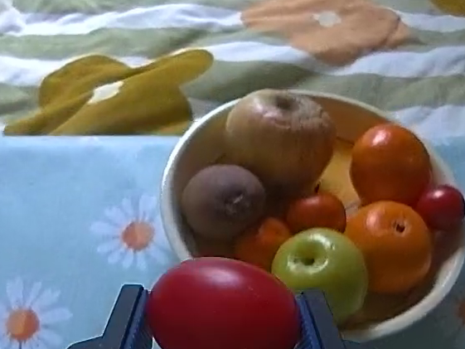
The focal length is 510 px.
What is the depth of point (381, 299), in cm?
29.1
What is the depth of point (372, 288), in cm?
28.5
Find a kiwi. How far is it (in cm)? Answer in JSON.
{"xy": [225, 200], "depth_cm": 28.8}
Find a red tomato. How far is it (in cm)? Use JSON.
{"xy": [225, 320], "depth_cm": 10.3}
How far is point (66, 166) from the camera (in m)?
0.371
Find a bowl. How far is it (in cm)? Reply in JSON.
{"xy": [414, 308], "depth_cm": 26.7}
